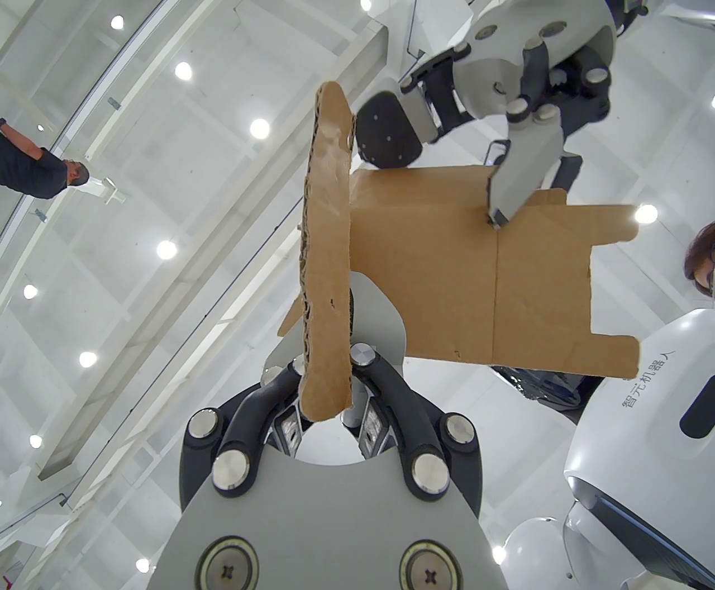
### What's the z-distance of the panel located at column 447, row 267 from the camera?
about 15 centimetres

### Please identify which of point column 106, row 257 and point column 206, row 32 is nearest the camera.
point column 206, row 32

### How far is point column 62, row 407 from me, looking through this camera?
about 457 centimetres

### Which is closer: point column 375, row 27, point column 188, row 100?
point column 375, row 27

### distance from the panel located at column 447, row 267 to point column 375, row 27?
about 392 centimetres

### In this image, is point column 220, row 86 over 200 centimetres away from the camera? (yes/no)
yes

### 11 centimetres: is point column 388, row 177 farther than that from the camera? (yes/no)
yes

